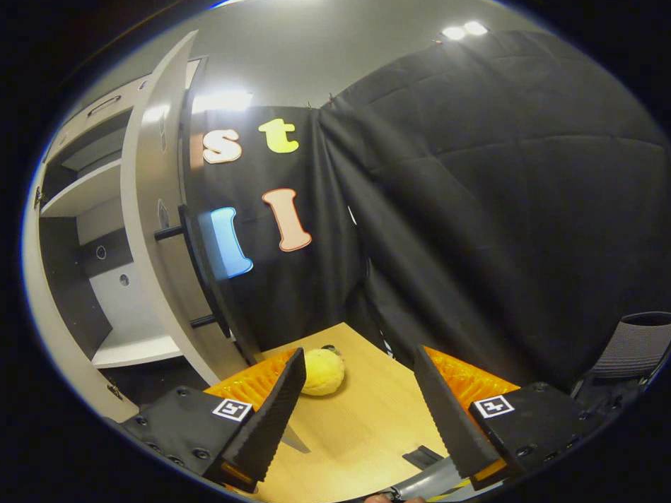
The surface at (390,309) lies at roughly 101.9 centimeters from the camera.
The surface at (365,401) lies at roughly 49.1 centimeters from the camera.
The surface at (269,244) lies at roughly 90.6 centimeters from the camera.
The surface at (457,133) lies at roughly 54.3 centimeters from the camera.
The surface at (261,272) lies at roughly 87.9 centimeters from the camera.
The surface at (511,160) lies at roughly 43.4 centimeters from the camera.
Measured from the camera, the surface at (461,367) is 9.6 centimeters away.
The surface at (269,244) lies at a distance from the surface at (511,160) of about 92.8 centimeters.
